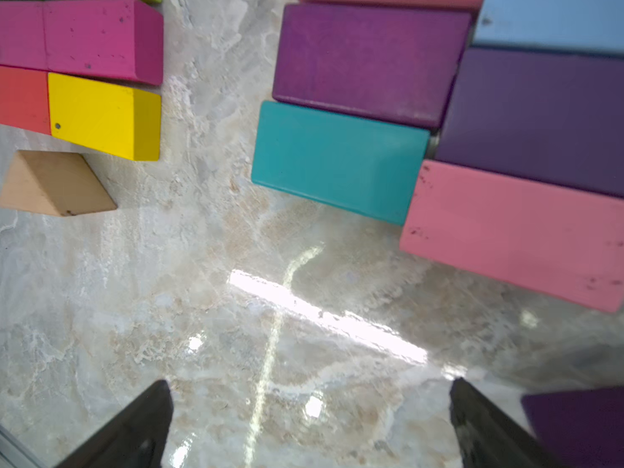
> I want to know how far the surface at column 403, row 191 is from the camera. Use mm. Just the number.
94
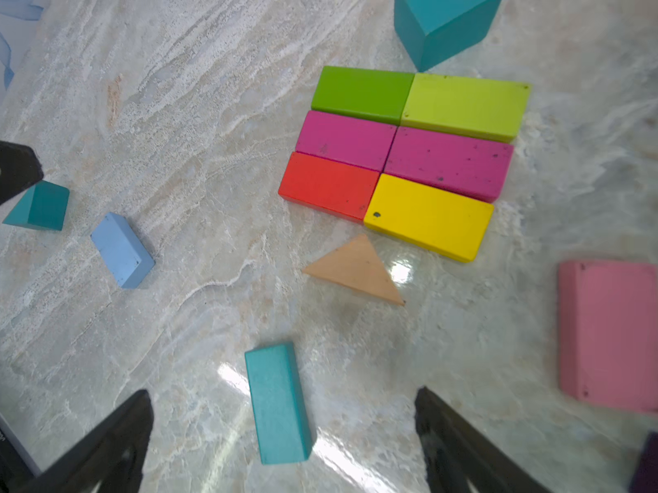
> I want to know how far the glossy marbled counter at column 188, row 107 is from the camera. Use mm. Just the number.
231
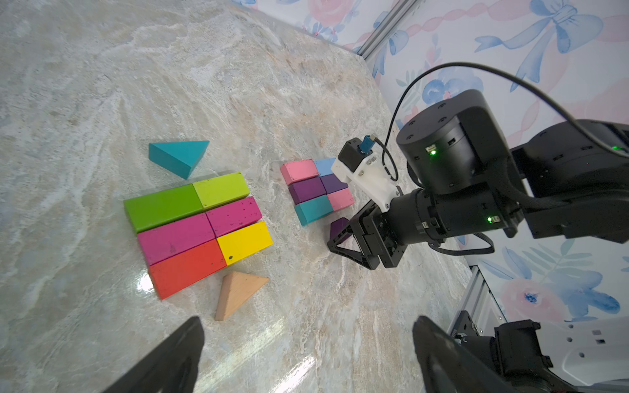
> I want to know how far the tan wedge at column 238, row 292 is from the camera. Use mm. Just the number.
212
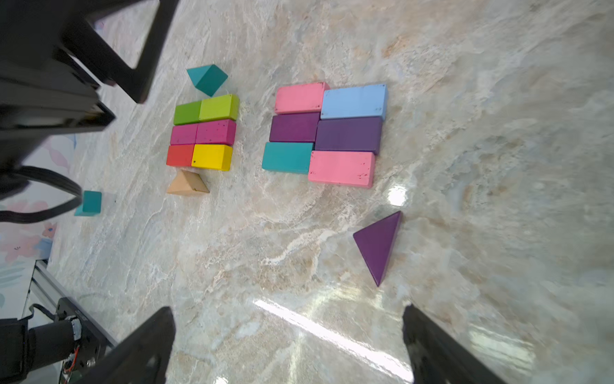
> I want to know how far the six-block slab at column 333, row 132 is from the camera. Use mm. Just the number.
234
